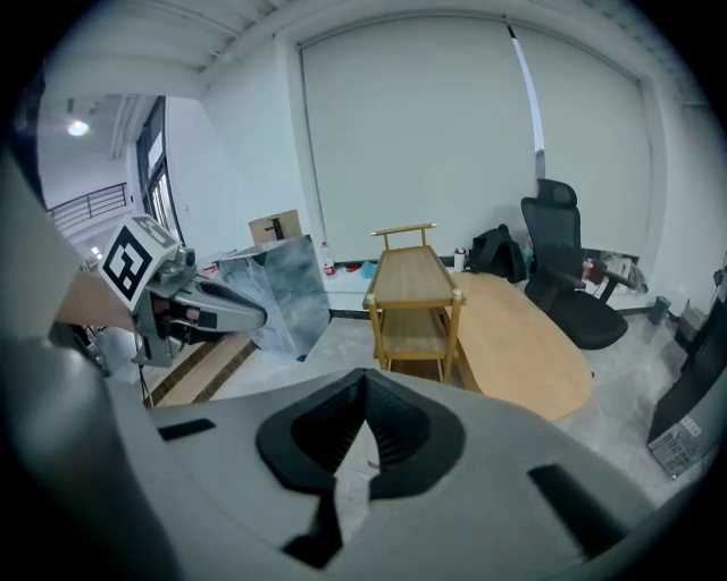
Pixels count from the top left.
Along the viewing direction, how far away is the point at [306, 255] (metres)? Depth: 1.233 metres.
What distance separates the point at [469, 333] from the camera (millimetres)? 631 millimetres from the camera.
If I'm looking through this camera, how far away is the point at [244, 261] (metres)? 0.877 metres from the camera.
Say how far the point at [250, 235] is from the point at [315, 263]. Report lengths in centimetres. About 80.7 centimetres apart.
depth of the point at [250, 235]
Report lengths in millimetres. 1476 millimetres from the camera.
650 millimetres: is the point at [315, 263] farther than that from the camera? Yes
